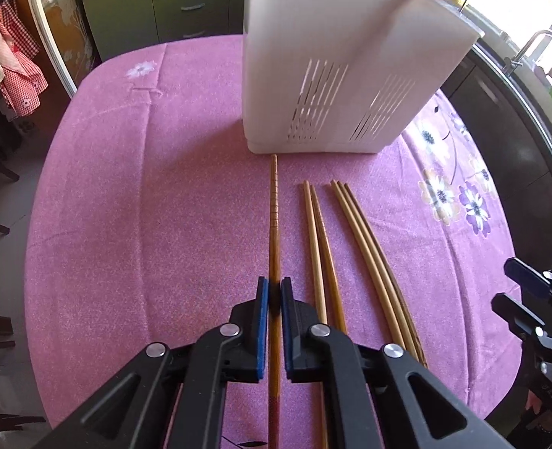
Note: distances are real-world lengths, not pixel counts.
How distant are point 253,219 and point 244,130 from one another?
66 millimetres

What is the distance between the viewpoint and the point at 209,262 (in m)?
0.153

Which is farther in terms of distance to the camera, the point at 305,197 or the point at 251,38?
the point at 305,197

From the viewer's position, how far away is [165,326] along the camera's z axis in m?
0.134

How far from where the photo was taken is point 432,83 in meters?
0.113

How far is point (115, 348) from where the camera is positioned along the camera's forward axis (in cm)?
12.1

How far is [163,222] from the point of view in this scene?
15.7 cm

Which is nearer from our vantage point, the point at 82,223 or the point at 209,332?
the point at 209,332

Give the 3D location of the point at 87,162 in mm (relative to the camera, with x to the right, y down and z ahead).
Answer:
(-179, -60, 164)

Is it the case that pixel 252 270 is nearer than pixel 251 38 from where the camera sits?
No

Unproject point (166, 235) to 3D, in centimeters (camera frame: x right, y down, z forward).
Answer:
(-7.8, 0.7, 15.5)

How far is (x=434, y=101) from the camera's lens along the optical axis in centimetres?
27.4

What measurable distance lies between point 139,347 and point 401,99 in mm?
250

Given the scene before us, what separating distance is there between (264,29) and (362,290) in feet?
0.570

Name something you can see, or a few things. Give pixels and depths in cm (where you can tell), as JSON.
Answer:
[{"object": "dark brown chopstick", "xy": [274, 214]}, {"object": "white slotted utensil holder", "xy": [332, 53], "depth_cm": 9.6}]

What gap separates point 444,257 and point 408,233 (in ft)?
0.169

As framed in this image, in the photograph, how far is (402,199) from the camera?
0.634 feet

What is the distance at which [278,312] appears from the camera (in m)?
0.110
